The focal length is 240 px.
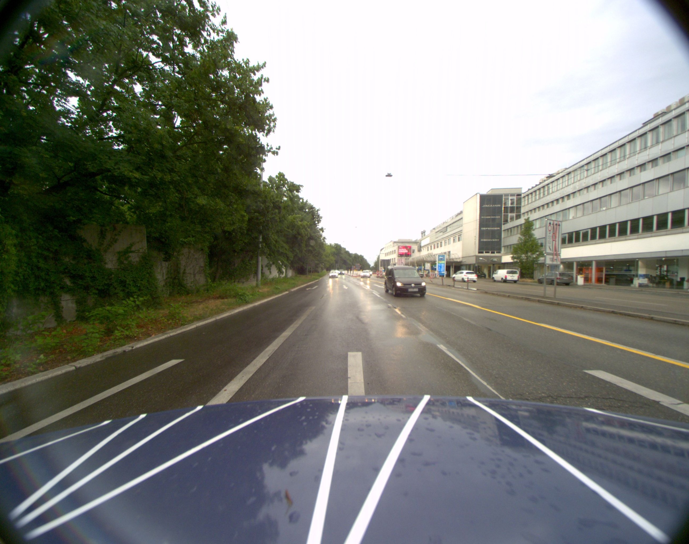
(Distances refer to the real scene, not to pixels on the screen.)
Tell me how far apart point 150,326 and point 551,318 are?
12.4 metres

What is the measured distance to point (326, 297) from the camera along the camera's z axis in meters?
15.5

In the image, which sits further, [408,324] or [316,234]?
[316,234]

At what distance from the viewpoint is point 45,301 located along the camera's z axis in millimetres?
6713

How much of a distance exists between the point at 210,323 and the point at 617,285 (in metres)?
39.6

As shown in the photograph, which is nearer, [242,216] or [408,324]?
[408,324]

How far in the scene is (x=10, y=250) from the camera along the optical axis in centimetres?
460

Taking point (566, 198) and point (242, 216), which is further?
point (566, 198)

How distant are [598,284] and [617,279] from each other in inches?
93.3

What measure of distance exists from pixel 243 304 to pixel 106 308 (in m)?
4.65

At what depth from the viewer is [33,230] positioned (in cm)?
635

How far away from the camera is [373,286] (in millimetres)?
23475

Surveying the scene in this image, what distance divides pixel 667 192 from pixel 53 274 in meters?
41.7

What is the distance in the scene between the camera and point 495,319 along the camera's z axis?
777 centimetres

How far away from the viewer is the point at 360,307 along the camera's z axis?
10659 millimetres

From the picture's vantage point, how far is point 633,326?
666 centimetres

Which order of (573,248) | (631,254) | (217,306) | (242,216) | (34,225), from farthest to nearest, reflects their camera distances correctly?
1. (573,248)
2. (631,254)
3. (242,216)
4. (217,306)
5. (34,225)

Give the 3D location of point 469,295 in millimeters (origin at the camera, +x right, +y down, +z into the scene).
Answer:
(7566, 1282, 14767)

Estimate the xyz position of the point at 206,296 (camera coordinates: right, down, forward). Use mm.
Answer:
(-7024, 1070, 12211)

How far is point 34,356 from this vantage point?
4.72 meters

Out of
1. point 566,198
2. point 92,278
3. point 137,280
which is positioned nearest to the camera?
point 92,278

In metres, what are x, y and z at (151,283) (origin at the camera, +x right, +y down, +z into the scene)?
(-7.15, 0.34, 8.89)

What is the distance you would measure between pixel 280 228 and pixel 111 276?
17384 millimetres
